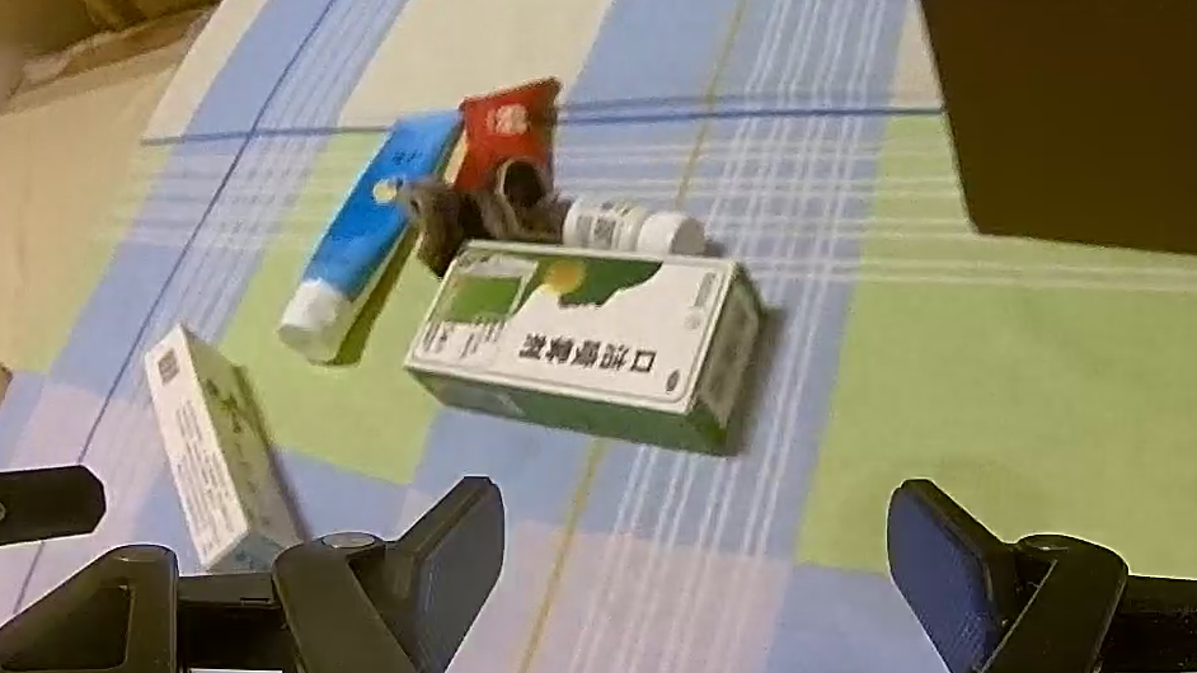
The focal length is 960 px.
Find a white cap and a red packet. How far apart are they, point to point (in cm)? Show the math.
White cap: at (319, 311), depth ≈ 36.6 cm
Red packet: at (510, 122), depth ≈ 39.7 cm
Difference in the image plane ≈ 10.9 cm
Depth difference = 39.7 − 36.6 = 3.1 cm
Straight-line distance = √(difference in the image plane² + depth difference²) = √(10.9² + 3.1²) = 11.3 cm
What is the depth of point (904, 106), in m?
0.353
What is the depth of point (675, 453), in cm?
30.5
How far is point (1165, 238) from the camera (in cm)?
27.6
